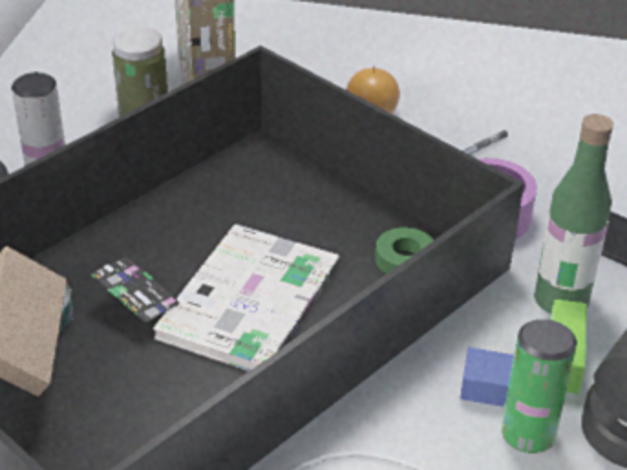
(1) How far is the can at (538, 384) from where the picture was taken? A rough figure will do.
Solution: 110 centimetres
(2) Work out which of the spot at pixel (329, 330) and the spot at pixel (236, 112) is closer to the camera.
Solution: The spot at pixel (329, 330)
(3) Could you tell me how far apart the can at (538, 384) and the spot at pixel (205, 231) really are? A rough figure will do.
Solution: 47 centimetres
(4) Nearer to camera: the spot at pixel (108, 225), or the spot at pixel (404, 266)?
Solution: The spot at pixel (404, 266)
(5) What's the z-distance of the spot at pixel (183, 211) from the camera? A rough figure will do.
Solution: 143 centimetres
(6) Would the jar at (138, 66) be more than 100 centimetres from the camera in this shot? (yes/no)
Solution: Yes
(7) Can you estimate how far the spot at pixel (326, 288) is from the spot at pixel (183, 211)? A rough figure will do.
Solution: 21 centimetres
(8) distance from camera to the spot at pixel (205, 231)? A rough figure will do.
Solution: 140 centimetres
